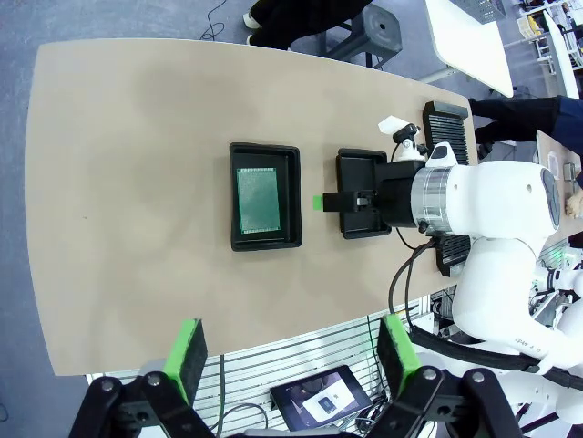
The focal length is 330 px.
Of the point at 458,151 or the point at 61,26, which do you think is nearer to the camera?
the point at 458,151

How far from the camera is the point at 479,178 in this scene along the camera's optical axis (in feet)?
1.075

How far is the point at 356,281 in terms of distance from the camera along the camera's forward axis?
28.54 inches

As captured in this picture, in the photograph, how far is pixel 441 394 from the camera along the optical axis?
0.286 feet

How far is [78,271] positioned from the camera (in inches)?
18.16

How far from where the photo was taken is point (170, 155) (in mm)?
533

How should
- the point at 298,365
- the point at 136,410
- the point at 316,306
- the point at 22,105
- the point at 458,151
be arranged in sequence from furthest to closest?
the point at 22,105 > the point at 458,151 > the point at 298,365 > the point at 316,306 > the point at 136,410

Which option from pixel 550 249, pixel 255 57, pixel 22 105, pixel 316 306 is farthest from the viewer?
pixel 550 249

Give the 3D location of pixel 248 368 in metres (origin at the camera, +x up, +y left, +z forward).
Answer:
(-0.357, 0.107, 0.756)

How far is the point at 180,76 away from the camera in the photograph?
533 millimetres

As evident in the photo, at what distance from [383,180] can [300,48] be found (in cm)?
146.5

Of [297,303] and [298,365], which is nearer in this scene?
[297,303]

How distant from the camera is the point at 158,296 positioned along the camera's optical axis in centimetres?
52.7

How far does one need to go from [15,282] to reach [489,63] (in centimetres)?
217.1

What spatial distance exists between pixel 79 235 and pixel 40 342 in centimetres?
107.6

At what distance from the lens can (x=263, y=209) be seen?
61.6 cm

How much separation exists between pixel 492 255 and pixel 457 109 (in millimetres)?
667

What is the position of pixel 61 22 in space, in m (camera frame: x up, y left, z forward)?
(0.927, 1.062, 1.033)

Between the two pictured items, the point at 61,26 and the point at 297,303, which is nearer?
the point at 297,303

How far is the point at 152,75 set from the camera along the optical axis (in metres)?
0.508

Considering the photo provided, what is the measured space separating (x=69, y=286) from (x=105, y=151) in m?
0.232

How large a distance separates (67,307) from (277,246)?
0.391 metres

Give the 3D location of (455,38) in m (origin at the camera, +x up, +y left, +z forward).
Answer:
(0.660, -0.585, 0.943)
